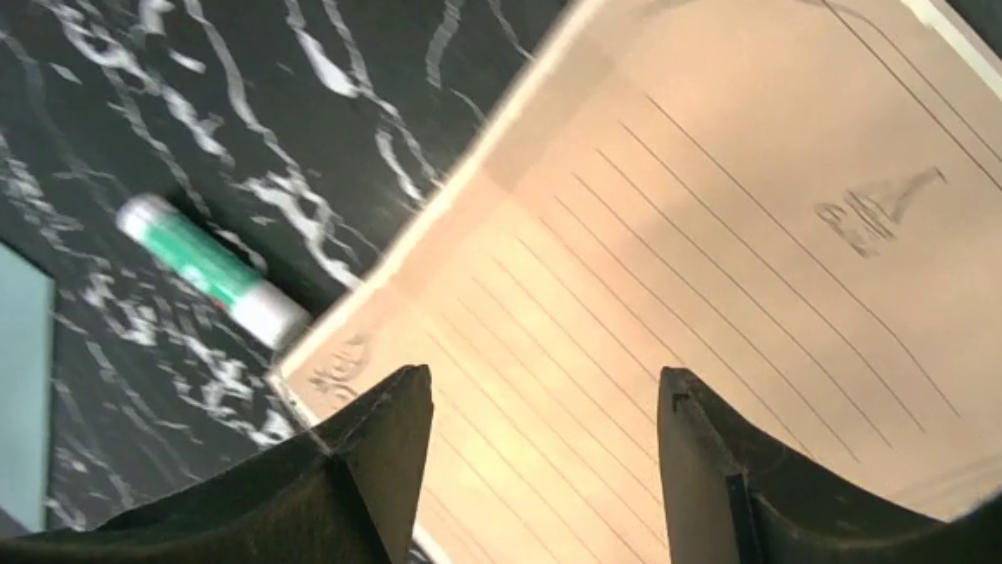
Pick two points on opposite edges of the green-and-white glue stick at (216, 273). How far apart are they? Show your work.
Actual span: about 8.6 cm
Endpoints: (127, 203), (295, 336)
Span in pixels = sqrt((295 - 127)^2 + (336 - 203)^2) = 214 px
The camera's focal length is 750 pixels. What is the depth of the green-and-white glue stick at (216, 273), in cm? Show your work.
Distance from the camera = focal length * actual span / span in pixels = 750 * 8.6 / 214 = 30.1 cm
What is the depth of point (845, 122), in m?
0.190
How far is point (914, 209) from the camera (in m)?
0.193
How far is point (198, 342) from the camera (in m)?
0.339
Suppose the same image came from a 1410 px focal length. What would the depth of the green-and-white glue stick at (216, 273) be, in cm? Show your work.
Distance from the camera = focal length * actual span / span in pixels = 1410 * 8.6 / 214 = 56.7 cm
